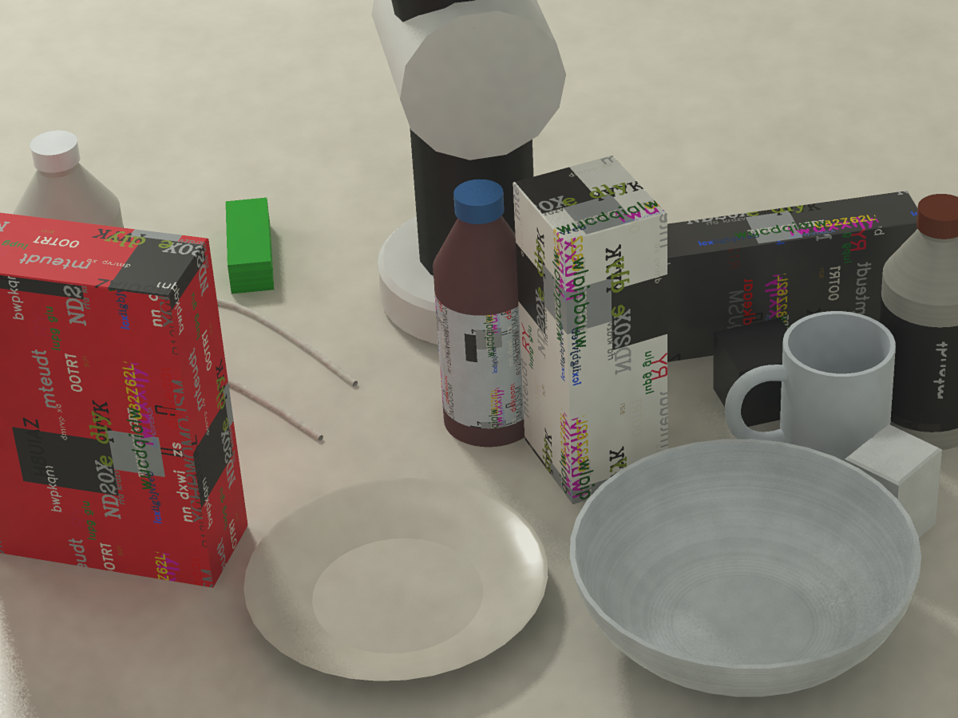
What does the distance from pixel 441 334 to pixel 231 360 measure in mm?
188

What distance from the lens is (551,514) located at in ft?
4.81

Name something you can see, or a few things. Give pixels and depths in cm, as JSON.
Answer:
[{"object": "bowl", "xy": [745, 565], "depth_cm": 141.2}, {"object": "box", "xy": [780, 266], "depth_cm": 155.5}]

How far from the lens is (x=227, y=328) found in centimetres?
164.2

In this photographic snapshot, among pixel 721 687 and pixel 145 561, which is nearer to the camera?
pixel 721 687

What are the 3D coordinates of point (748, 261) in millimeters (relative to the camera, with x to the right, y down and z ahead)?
(174, -63, 1549)

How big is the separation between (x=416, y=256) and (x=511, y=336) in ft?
0.60

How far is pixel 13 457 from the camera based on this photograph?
1.41m

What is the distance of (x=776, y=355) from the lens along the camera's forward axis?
4.955 ft

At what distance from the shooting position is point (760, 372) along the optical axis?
1.45 meters

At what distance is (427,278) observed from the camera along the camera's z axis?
161.7 centimetres

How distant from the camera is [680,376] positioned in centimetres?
157.3

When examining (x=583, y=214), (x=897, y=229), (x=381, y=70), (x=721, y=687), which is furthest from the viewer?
(x=381, y=70)

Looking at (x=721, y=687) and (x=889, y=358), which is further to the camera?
(x=889, y=358)

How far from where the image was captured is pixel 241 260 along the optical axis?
1664 mm

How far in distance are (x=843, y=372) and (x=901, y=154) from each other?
1.108 ft

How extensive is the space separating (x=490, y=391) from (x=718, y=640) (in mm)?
232

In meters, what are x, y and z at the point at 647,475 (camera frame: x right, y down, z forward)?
(0.100, 0.068, 1.411)
